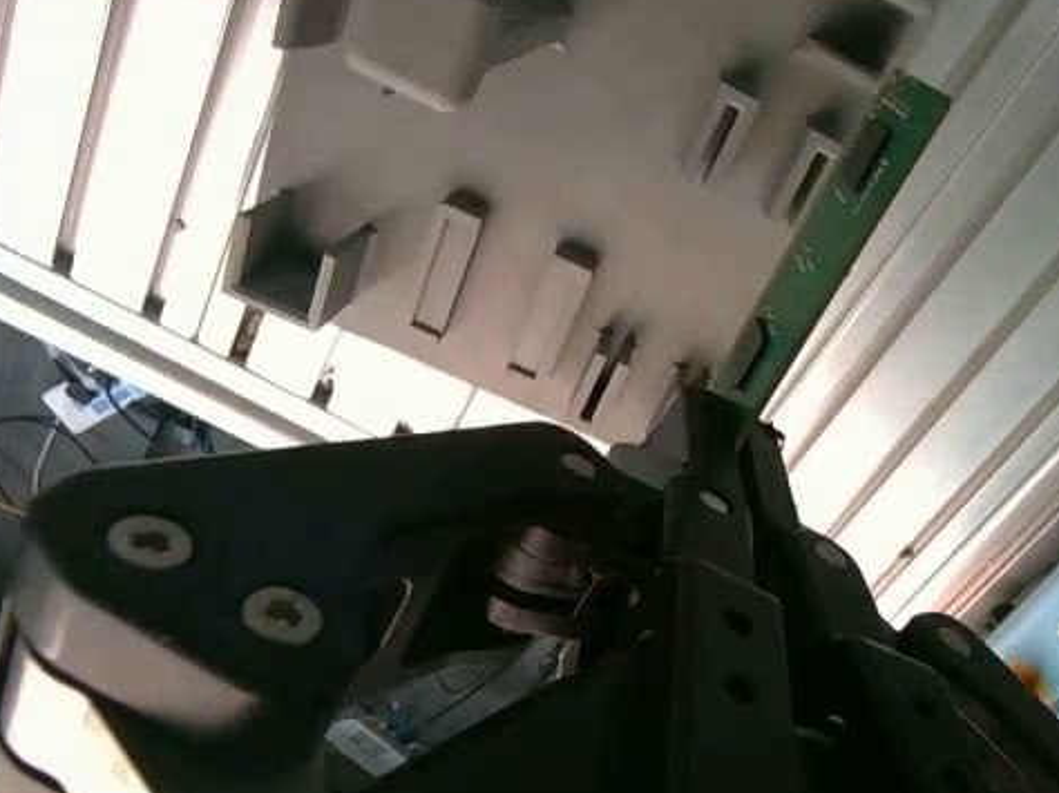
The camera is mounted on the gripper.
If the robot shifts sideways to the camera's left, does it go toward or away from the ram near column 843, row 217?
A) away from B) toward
A
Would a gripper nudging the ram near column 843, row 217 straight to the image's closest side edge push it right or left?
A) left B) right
B
